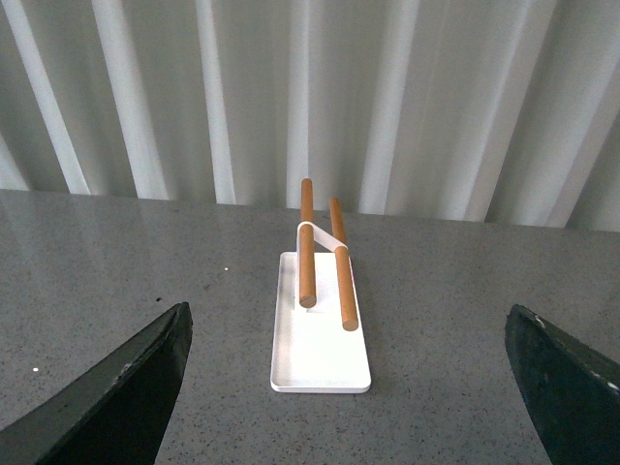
From the viewpoint of this photo, the spot at (422, 422) is 37.7 cm away.
The segment joining the spot at (257, 33) and the spot at (356, 31) has a length of 15.4 cm.
Relative to the camera, the spot at (257, 33) sits at a depth of 60.2 cm.
Measured in 3D, the distance from the spot at (139, 337) to the spot at (422, 422) is 36.6 cm.
The camera sees the spot at (356, 31) at a depth of 58.1 cm.
The spot at (291, 220) appears at a camera distance of 70.8 cm.
From the lens, the spot at (140, 135) is about 67.9 cm away.
